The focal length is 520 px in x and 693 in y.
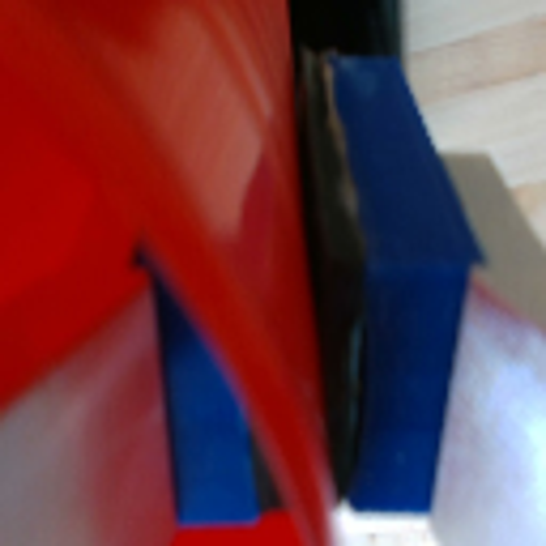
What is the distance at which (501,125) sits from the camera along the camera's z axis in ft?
1.444

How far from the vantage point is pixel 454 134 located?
0.448 meters

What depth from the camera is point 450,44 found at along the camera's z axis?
42.0 centimetres

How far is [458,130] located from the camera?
44.6 centimetres

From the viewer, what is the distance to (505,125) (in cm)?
44.0

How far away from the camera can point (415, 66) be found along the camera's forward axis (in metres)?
0.430

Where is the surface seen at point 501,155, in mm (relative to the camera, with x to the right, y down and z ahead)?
(193, -74, 451)

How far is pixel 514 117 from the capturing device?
17.15 inches

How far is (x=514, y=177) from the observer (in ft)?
1.498

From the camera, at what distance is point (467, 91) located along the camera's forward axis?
432 mm
